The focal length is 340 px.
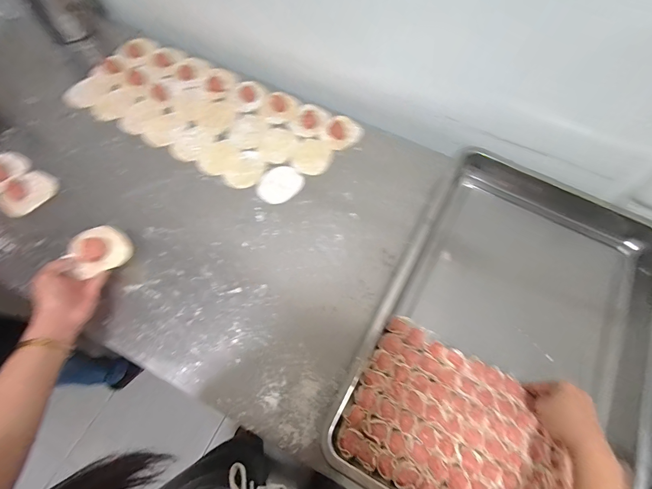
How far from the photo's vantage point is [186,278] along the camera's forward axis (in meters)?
0.56

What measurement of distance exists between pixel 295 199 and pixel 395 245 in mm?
203

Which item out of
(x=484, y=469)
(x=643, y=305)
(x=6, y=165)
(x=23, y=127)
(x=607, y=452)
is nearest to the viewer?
(x=607, y=452)

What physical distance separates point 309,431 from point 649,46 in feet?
3.03

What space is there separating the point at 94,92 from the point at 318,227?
22.31 inches

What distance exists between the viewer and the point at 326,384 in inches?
19.79

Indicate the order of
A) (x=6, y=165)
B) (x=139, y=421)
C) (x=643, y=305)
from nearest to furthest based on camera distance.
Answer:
(x=643, y=305) < (x=6, y=165) < (x=139, y=421)

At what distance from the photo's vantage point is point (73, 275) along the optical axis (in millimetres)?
505

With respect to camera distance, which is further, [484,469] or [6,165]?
[6,165]

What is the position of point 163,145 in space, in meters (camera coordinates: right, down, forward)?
(-0.327, -0.198, 0.676)

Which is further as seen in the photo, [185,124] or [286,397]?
[185,124]

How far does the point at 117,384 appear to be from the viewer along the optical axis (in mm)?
1170

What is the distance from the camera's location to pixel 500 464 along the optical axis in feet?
1.46

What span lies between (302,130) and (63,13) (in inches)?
23.40

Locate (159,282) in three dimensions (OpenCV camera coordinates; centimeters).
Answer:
(-27.8, 6.3, 56.1)

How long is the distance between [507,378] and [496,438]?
83 mm

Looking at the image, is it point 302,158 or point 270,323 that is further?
point 302,158

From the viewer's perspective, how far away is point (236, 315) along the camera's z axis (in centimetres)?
54.3

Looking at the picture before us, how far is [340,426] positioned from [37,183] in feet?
2.24

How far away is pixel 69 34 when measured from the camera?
0.78 metres

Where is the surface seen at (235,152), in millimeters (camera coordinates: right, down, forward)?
(-182, -184, 676)

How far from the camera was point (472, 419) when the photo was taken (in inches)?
18.07

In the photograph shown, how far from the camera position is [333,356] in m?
0.52
